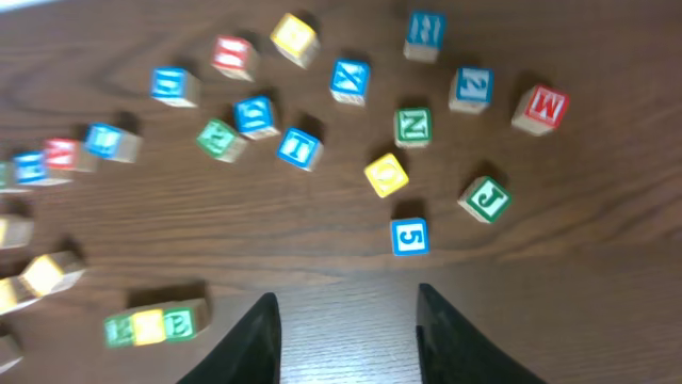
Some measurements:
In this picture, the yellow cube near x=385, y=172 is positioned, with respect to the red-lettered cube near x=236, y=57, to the right.
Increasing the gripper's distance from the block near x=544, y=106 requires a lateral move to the left.
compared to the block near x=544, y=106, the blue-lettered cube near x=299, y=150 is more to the left in this shot.
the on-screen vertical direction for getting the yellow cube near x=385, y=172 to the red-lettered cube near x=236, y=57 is up
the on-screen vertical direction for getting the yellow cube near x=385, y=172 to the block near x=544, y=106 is up
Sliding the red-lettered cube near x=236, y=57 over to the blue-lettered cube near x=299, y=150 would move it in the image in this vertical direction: down.
